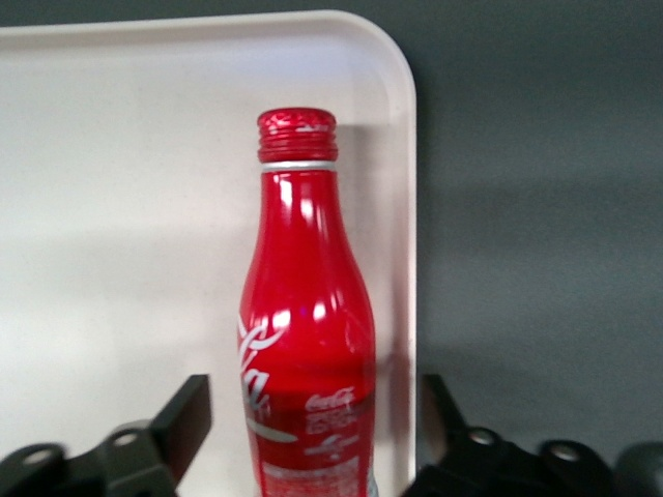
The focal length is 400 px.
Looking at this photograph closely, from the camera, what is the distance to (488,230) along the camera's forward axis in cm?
17.7

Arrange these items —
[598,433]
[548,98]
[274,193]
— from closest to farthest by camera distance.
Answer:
[274,193] → [548,98] → [598,433]

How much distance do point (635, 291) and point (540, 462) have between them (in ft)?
0.403

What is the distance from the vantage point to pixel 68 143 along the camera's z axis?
17.9cm

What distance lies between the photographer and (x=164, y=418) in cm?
11.2

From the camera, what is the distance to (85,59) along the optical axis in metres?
0.174

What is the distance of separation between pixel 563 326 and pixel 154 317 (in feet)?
0.623

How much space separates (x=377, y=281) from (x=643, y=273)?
0.118m

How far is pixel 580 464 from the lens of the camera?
0.087 meters

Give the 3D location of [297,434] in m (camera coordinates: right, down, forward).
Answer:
(-0.014, 0.067, 0.144)

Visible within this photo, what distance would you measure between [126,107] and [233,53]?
0.054 m

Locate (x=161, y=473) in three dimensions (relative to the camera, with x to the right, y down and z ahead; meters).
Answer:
(-0.035, 0.045, 0.079)

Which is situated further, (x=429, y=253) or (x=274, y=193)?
(x=429, y=253)

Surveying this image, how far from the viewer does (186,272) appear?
0.607 feet

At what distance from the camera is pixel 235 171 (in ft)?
0.582

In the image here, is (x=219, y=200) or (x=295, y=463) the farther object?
(x=219, y=200)

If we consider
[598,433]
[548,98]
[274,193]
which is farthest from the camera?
[598,433]

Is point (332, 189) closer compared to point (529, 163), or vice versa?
point (332, 189)

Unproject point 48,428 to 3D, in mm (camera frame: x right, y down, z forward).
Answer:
(-146, 91, 200)

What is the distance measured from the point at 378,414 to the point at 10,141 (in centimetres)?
21.2

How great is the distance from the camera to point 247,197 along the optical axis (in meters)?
0.179

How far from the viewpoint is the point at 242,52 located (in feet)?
0.558

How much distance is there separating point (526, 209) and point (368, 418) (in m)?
0.112
